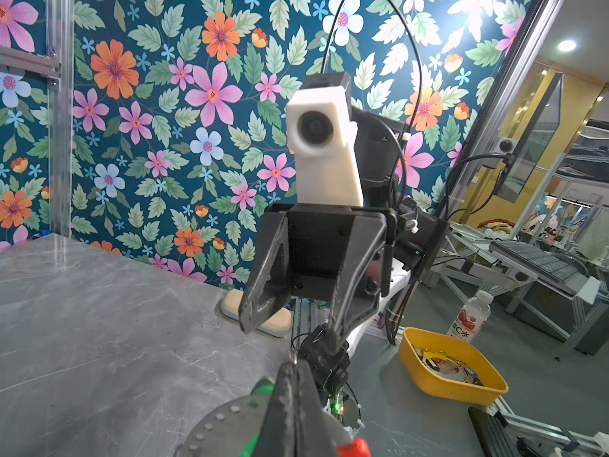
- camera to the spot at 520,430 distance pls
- Close to 59.4 centimeters.
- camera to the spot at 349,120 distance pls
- Close to 16.5 centimeters.
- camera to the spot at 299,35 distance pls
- Close to 58.4 centimeters.
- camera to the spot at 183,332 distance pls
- Close to 53.9 centimeters.
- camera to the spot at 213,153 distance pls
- Close to 67.4 centimeters.
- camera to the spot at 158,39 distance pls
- Close to 59.5 centimeters.
